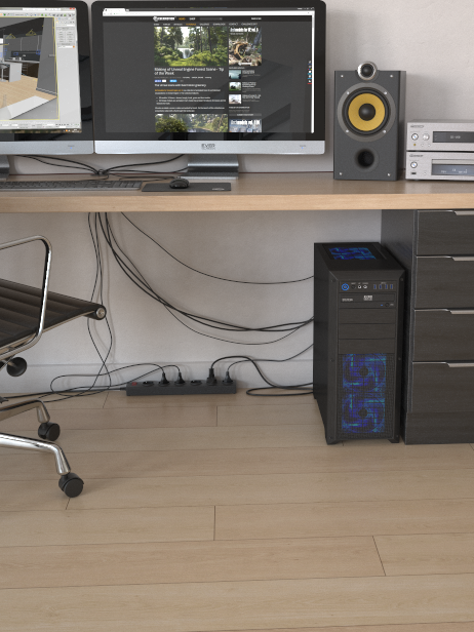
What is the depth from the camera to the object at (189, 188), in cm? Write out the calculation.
Opposite edges: (141, 187), (231, 187)
True span parallel to the image plane ≈ 25.9 cm
Apparent span = 231 - 141 = 90 px
Focal length ≈ 910 px
Distance from the camera = focal length * true span / apparent span = 910 * 25.9 / 90 = 261.9 cm
